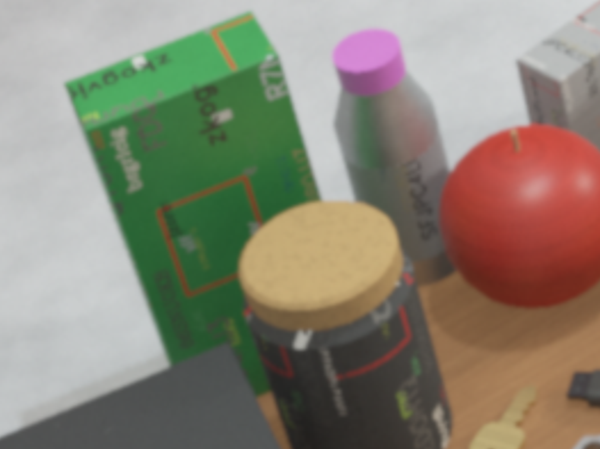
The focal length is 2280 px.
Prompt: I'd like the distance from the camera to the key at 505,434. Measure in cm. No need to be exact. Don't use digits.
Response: ninety-four centimetres

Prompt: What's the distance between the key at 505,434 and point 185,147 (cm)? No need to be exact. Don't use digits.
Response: eighteen centimetres

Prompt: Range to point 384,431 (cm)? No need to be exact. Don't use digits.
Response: ninety-one centimetres

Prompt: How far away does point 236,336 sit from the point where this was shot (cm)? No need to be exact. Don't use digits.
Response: ninety-seven centimetres

